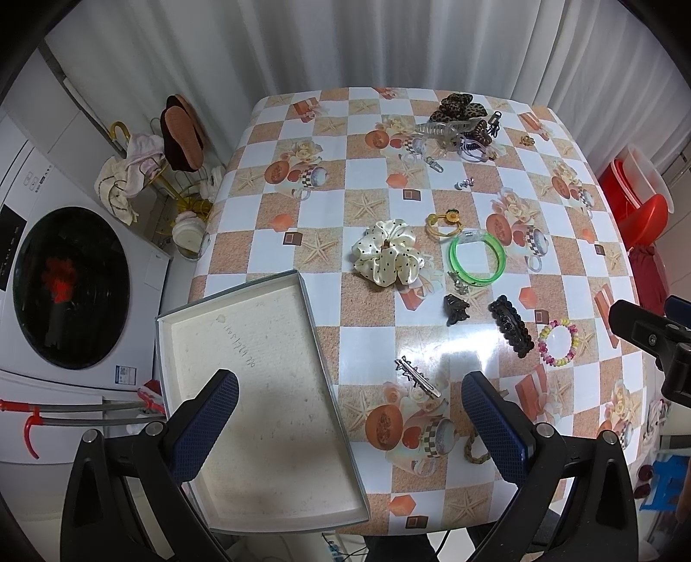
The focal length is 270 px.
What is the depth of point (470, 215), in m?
0.337
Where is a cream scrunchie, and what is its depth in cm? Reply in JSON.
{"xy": [401, 260], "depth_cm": 28.7}
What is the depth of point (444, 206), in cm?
34.5
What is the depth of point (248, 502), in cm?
24.0
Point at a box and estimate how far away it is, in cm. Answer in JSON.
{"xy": [279, 469], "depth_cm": 25.3}
